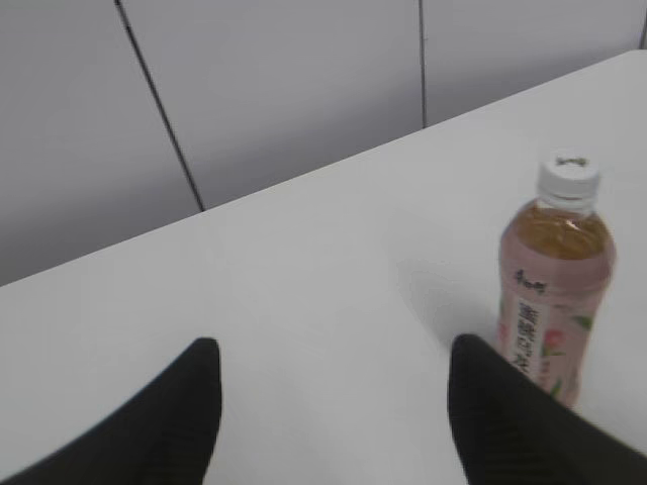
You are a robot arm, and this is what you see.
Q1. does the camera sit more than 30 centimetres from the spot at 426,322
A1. yep

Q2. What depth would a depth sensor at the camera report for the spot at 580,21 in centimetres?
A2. ~83.2 centimetres

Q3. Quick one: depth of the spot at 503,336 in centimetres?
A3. ~34.6 centimetres

